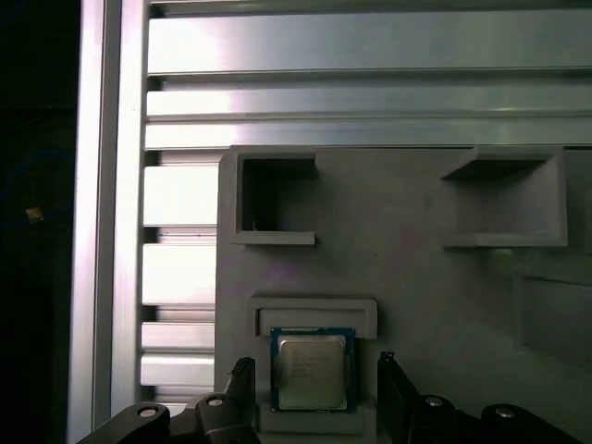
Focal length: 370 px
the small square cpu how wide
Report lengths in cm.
~3.6 centimetres

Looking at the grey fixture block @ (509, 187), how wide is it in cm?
~4.6 centimetres

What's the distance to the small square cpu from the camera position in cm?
~16.0 centimetres

